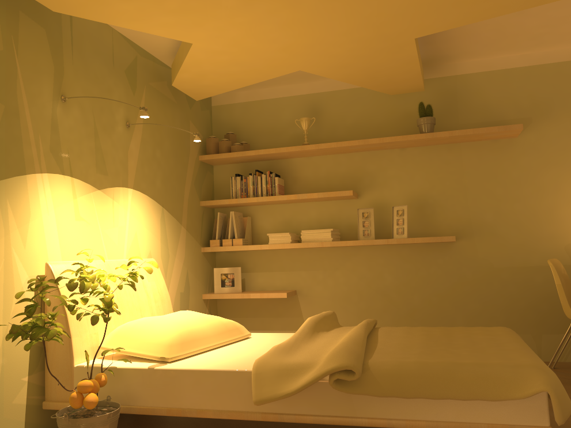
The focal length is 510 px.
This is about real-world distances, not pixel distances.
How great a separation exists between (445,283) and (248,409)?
2.39m

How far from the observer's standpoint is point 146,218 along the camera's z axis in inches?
141

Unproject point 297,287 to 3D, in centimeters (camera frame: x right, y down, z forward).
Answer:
(11, 64, 444)

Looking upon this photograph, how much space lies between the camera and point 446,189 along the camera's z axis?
4148 millimetres

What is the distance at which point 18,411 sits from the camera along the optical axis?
2.42 meters

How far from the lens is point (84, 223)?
295cm

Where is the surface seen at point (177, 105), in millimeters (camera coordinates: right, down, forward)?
(-871, -876, 4140)

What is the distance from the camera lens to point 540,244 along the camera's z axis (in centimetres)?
392

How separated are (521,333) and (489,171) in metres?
1.29

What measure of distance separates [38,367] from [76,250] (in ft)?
2.13

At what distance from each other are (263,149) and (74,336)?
89.5 inches

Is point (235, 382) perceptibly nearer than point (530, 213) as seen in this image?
Yes

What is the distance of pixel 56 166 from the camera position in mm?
2759

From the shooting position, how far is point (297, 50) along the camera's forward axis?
3205 mm

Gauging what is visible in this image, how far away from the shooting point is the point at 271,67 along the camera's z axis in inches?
137

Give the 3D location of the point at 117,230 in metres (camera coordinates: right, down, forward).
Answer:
(-1.07, 0.11, 3.26)

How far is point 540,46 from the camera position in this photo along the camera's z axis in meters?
3.92

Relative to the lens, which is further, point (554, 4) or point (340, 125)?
point (340, 125)

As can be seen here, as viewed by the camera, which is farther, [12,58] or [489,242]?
[489,242]

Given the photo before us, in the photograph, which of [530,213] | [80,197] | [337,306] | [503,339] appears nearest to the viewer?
[503,339]

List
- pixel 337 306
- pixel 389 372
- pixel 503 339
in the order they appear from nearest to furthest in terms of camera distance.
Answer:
pixel 389 372 < pixel 503 339 < pixel 337 306

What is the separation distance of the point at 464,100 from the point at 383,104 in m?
0.65

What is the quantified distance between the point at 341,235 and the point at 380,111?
3.64 feet
